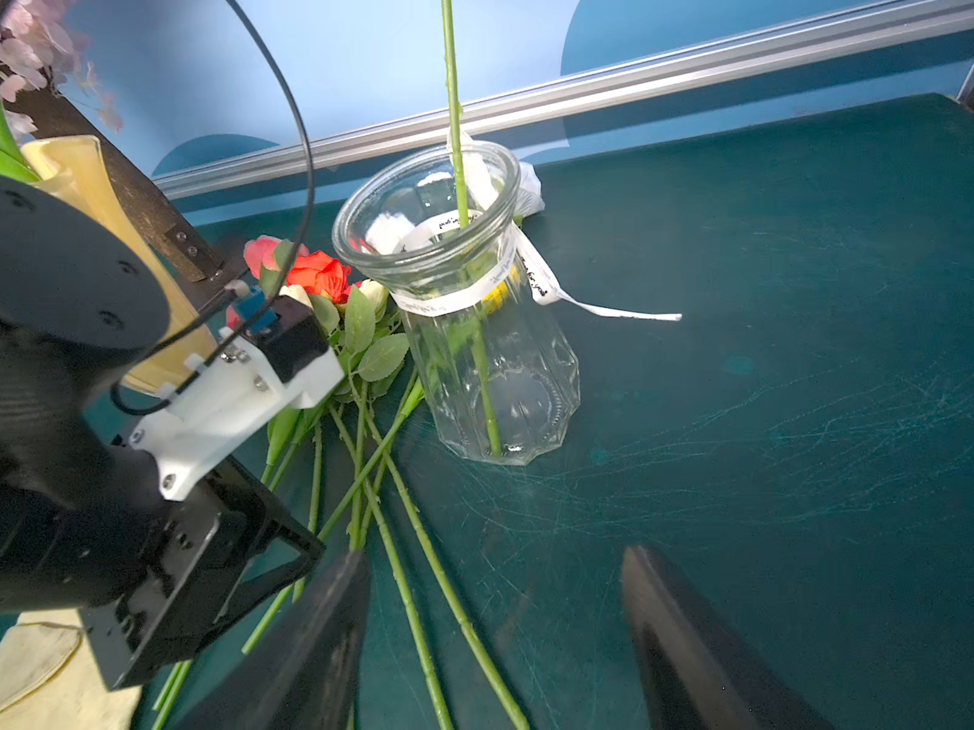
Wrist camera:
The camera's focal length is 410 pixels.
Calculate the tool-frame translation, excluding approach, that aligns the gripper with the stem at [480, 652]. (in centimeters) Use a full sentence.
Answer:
To center the stem at [480, 652] on the tool axis, the gripper moves 0.4 cm left and 16.0 cm down.
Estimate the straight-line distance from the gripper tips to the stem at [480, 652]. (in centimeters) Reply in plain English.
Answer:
Straight-line range from the fingertips to the stem at [480, 652]: 17.6 cm.
